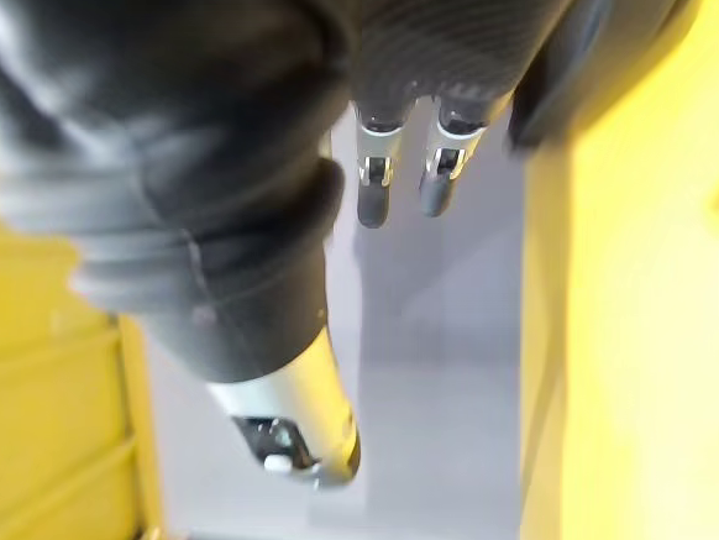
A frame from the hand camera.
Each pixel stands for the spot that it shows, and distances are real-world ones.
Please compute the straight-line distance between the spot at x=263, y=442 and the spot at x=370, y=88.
4.1 inches
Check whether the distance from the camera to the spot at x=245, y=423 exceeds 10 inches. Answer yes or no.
No
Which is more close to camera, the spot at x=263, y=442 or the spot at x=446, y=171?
The spot at x=263, y=442
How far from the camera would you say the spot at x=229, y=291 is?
2.8 inches
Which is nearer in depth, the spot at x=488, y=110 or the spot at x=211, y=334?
The spot at x=211, y=334
